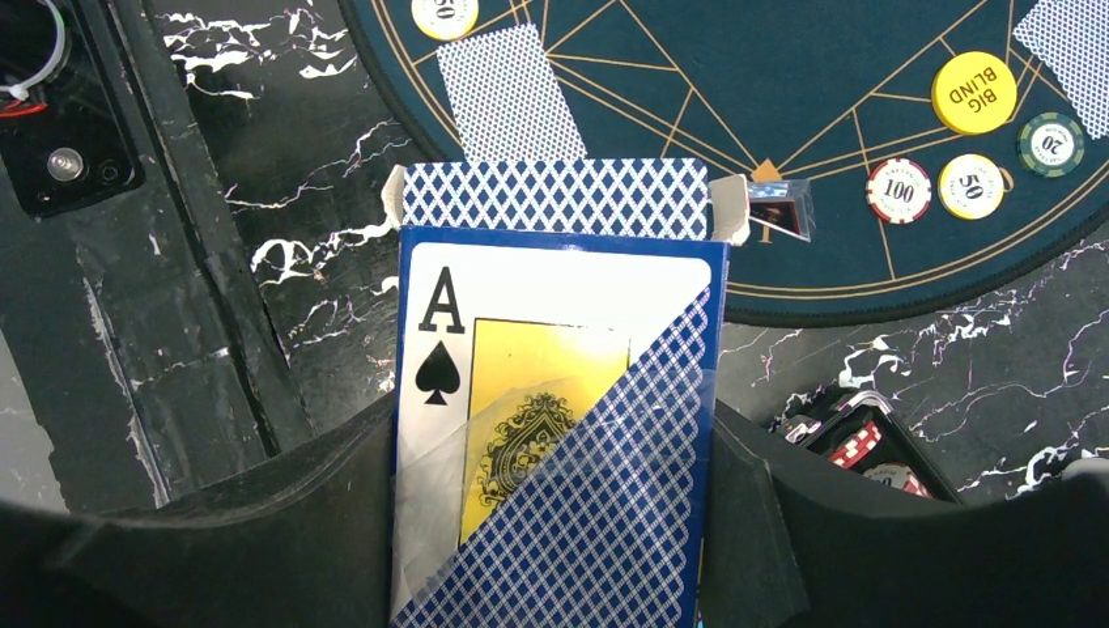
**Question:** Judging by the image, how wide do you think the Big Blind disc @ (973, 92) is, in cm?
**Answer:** 5.3 centimetres

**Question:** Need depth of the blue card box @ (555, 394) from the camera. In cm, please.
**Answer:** 11.0 centimetres

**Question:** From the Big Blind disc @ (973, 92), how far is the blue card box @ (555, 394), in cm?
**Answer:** 38.1 centimetres

